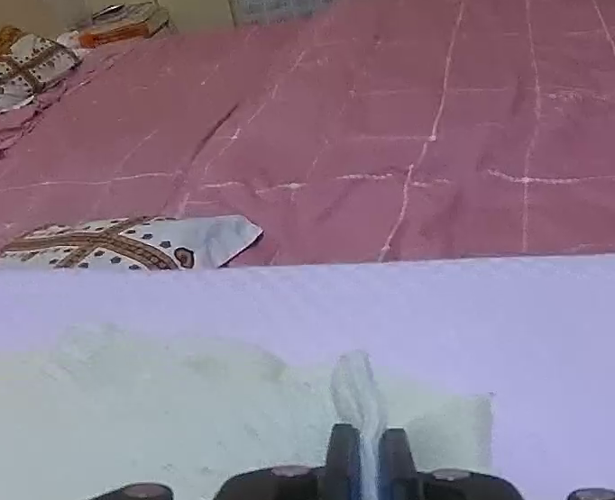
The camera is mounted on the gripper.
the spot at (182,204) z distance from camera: 2.9 feet
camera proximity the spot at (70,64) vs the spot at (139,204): the spot at (139,204)
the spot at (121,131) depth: 4.3 feet
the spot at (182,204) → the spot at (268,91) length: 1.2 feet
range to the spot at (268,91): 3.8 feet
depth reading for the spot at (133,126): 4.3 feet
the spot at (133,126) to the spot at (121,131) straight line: 0.1 feet
